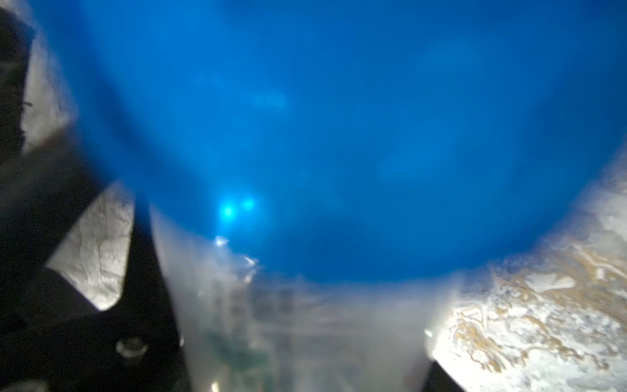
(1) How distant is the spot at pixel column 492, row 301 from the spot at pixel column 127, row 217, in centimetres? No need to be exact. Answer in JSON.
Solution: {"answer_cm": 21}
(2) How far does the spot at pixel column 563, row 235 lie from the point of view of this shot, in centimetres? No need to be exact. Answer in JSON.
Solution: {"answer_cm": 9}
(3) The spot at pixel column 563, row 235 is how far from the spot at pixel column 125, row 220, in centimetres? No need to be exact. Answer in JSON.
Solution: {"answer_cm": 24}
